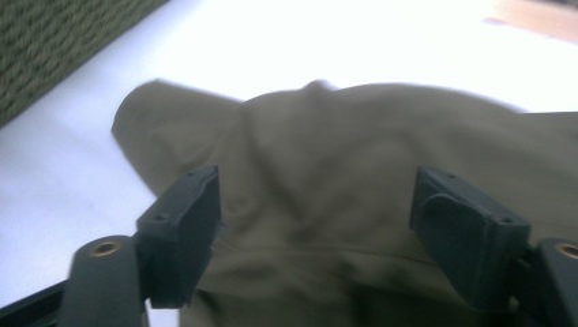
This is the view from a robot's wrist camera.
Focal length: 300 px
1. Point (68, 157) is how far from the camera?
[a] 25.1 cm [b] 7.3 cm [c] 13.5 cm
a
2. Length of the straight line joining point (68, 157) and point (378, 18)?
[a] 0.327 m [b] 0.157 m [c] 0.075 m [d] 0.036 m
a
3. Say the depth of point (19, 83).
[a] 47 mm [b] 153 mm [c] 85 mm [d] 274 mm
d
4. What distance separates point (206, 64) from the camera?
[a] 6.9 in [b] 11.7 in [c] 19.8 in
b
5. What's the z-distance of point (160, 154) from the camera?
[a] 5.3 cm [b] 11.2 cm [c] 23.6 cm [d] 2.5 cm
c
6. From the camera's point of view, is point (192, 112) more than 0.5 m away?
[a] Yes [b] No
b
